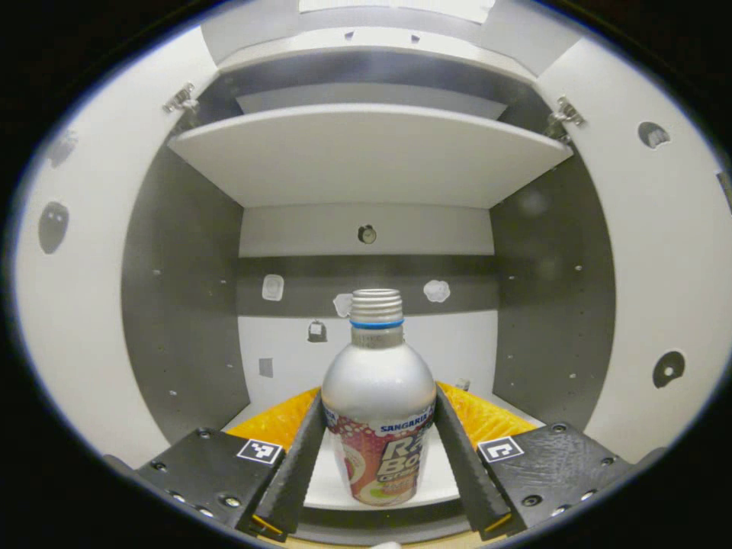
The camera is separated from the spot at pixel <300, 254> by 40.2cm.
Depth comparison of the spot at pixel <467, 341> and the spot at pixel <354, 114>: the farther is the spot at pixel <467, 341>.
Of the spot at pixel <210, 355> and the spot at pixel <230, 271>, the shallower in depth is the spot at pixel <210, 355>.
